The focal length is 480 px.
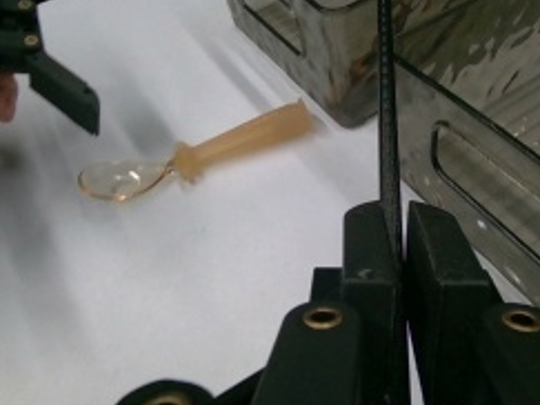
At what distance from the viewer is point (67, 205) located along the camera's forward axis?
0.291m

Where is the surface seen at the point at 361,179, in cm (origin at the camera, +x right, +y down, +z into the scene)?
(4.9, -1.2, 25.3)

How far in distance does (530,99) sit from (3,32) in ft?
0.898

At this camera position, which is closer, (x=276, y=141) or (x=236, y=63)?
(x=276, y=141)

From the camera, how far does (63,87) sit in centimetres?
24.6

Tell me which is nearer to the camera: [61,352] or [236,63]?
[61,352]

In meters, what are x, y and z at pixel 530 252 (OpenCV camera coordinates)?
(0.099, 0.019, 0.171)

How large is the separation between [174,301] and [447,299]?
186 millimetres

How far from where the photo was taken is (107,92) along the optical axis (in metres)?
0.347

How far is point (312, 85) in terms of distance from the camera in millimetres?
286

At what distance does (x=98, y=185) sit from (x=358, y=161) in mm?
149

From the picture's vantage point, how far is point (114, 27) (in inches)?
15.57

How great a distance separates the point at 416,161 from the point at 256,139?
0.309ft

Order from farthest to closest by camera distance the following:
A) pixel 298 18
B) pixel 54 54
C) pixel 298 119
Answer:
pixel 54 54
pixel 298 119
pixel 298 18

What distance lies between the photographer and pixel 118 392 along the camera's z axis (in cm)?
21.5

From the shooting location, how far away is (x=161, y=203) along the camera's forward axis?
27.5 cm

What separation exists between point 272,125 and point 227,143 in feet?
0.087

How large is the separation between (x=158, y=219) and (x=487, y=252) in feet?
0.552

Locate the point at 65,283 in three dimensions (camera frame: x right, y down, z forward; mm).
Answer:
(-100, 40, 258)

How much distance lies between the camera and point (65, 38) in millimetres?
398

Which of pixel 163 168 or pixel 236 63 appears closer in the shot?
pixel 163 168

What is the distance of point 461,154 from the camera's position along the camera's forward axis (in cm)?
19.4

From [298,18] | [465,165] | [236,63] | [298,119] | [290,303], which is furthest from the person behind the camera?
[236,63]
